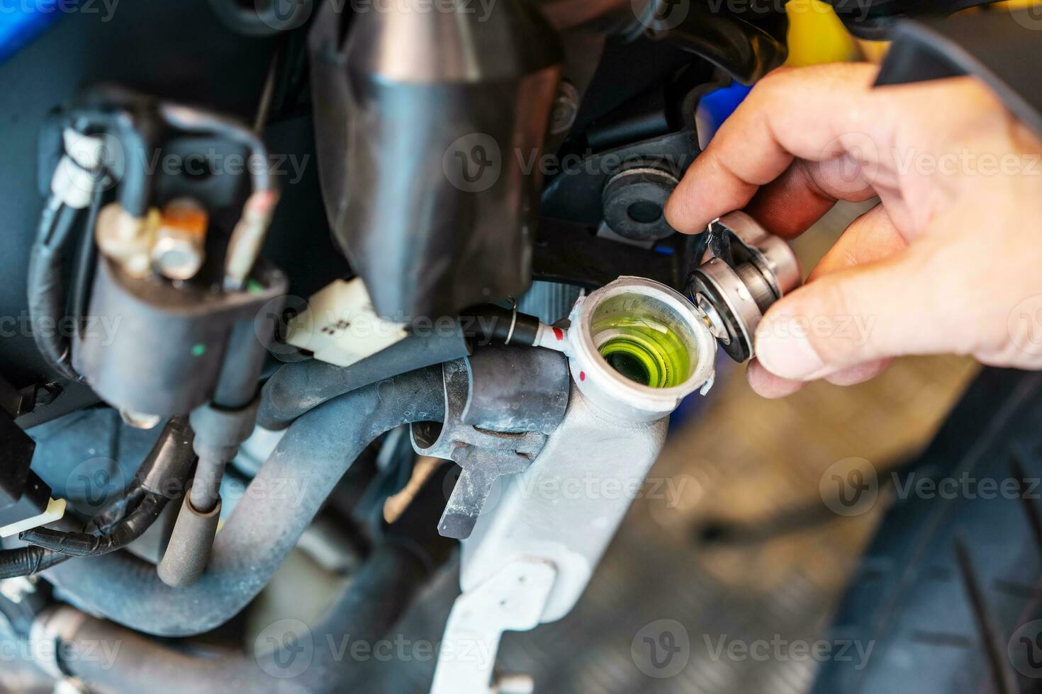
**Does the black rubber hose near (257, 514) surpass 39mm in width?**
No.

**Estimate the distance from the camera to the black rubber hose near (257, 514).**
About 332mm.

